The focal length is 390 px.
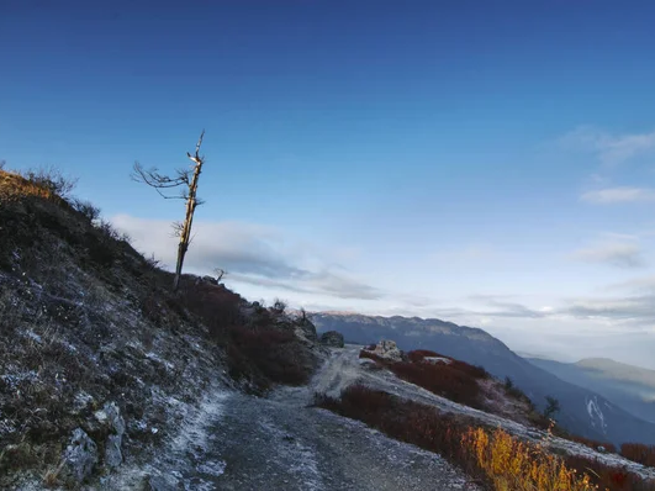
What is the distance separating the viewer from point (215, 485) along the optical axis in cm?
904

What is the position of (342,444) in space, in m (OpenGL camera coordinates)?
(0.56, -7.53, -14.59)

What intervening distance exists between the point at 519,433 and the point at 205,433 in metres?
16.4

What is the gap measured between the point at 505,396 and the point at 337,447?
29408 millimetres

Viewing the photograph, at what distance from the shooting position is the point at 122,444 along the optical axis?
883cm

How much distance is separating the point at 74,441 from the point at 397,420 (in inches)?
566

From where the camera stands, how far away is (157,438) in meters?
10.1

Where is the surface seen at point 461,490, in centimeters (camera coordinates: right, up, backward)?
(387, -706, -1118)

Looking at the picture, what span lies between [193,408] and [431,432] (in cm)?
964

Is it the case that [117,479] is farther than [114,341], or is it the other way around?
[114,341]

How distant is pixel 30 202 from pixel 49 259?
16.1ft

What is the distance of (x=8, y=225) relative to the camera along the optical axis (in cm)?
1526

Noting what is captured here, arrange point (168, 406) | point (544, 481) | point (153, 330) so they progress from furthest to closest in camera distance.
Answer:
1. point (153, 330)
2. point (168, 406)
3. point (544, 481)

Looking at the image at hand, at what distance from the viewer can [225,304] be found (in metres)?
46.2

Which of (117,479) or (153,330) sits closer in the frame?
(117,479)

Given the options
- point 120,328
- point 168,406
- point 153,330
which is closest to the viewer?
point 168,406

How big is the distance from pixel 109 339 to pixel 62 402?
649 centimetres

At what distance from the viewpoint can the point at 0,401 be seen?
22.5ft

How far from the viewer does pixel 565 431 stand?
3053 cm

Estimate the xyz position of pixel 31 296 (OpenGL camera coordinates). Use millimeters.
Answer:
(-9467, -1647, -12213)

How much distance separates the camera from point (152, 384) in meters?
13.3

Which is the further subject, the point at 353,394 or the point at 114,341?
the point at 353,394

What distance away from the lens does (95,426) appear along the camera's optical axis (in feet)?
26.7
